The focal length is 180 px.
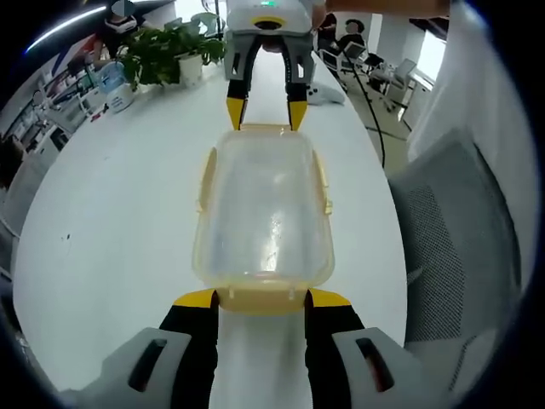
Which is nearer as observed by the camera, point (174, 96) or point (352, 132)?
point (352, 132)

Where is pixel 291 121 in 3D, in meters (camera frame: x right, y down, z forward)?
(0.027, -0.101, 0.196)

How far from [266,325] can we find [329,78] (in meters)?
0.748

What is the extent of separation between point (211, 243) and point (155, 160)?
21.3cm

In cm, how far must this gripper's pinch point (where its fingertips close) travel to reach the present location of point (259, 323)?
7.8

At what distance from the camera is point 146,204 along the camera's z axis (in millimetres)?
227

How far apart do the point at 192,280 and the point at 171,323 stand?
126 mm

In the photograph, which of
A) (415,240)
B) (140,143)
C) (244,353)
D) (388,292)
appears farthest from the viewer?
(140,143)

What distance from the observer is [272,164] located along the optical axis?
22.9 cm

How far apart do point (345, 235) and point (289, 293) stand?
5.39 inches

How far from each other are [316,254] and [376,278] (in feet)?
0.306

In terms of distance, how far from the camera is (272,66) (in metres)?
0.582

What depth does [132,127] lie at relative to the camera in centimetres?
35.1

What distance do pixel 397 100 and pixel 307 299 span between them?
12.135 feet

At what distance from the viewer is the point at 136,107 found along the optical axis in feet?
1.384

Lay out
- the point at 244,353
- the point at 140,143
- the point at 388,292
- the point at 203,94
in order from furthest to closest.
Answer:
the point at 203,94
the point at 140,143
the point at 388,292
the point at 244,353

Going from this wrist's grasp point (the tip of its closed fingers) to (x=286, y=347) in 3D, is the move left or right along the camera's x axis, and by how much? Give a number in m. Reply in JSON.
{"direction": "right", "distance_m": 0.021}

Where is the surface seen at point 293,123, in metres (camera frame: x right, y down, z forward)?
(0.029, -0.099, 0.198)

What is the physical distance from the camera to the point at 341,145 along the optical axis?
30.6cm

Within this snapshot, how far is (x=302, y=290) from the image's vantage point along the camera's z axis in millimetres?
107

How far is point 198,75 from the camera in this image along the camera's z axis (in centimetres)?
43.3

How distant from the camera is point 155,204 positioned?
0.228 meters

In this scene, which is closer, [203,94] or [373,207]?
[373,207]

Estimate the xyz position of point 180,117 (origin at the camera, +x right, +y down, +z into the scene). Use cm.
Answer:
(-21.0, -21.1, 35.3)

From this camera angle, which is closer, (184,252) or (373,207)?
(184,252)

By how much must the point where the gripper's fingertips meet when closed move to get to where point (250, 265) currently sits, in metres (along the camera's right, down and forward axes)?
(-0.015, 0.008, 0.048)

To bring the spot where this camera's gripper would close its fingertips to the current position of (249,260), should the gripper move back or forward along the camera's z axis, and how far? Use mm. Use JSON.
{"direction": "forward", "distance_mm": 50}
